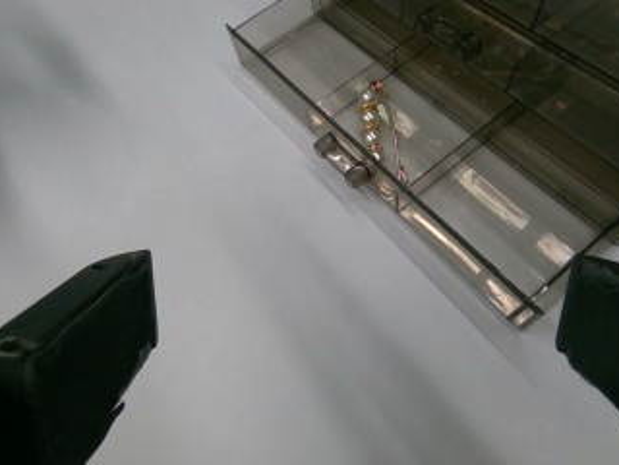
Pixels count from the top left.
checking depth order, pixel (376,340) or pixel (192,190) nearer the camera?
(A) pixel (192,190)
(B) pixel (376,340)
B

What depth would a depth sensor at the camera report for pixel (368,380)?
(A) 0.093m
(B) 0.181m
B

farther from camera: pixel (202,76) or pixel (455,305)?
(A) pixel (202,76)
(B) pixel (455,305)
A

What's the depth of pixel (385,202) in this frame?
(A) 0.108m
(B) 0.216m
B

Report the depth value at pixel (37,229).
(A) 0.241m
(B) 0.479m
A

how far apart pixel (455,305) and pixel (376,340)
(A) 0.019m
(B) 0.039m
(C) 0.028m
B

